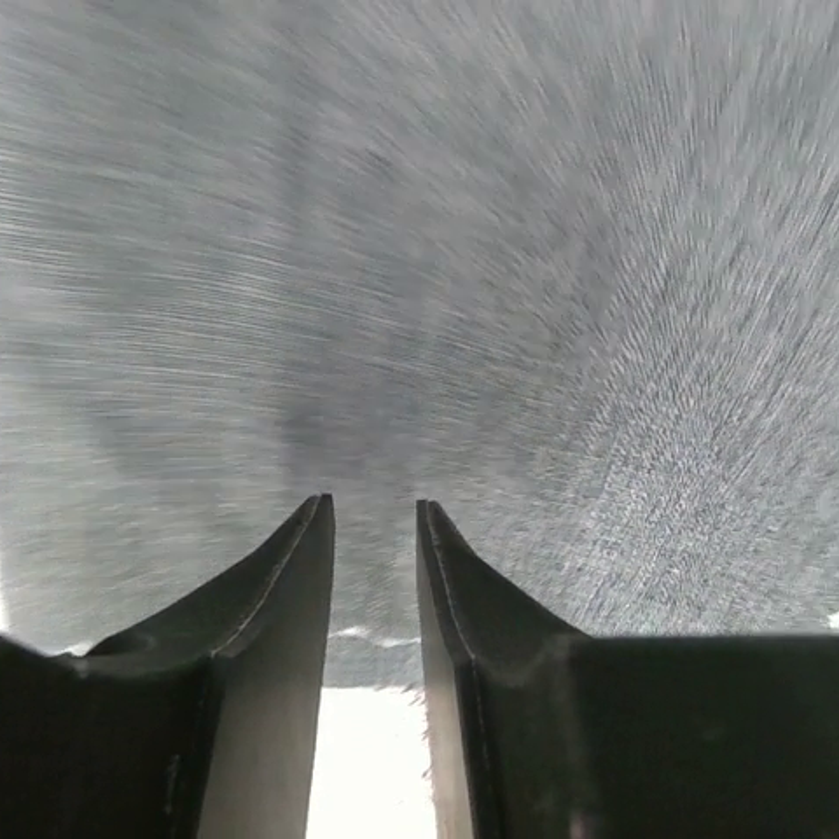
Determine whether the napkin at (446, 263) is within 0.89 inches of the end-effector fingertips.

nope

